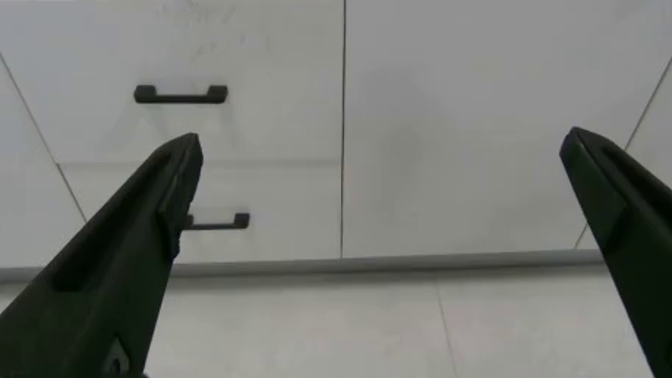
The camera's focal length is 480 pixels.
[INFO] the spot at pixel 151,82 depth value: 56 centimeters
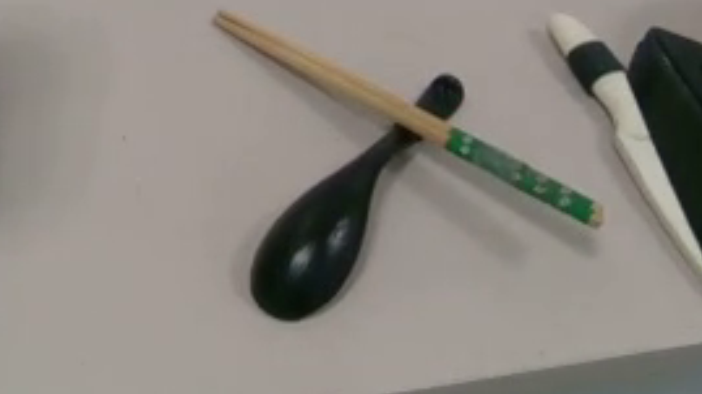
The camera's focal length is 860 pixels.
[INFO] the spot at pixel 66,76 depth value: 44 centimeters
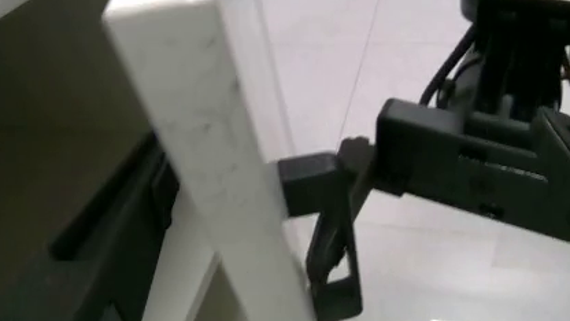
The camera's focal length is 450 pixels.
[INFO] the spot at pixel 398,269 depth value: 86 centimeters
